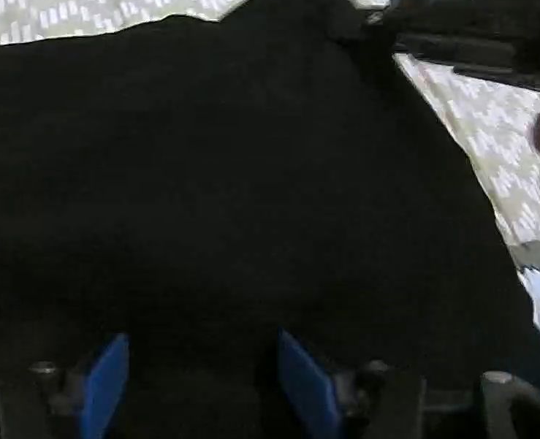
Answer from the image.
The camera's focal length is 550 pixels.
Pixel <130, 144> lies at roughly 15.6 centimetres from the camera.
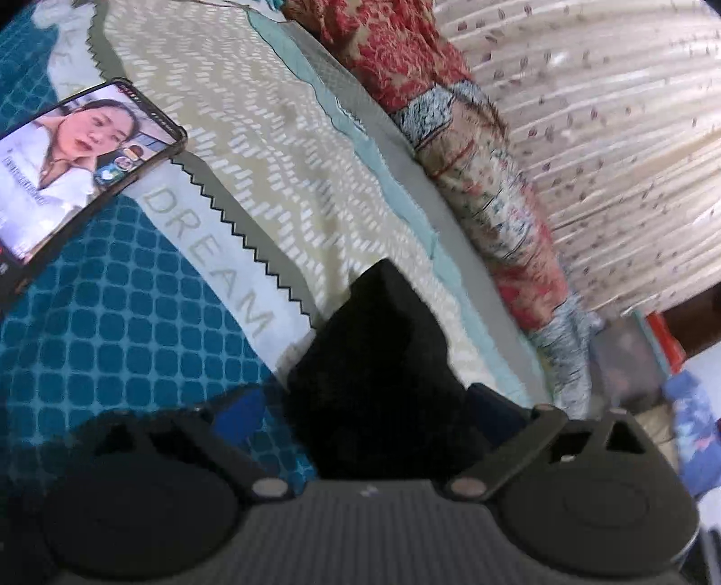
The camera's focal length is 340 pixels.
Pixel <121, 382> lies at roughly 9.0 centimetres from the camera.
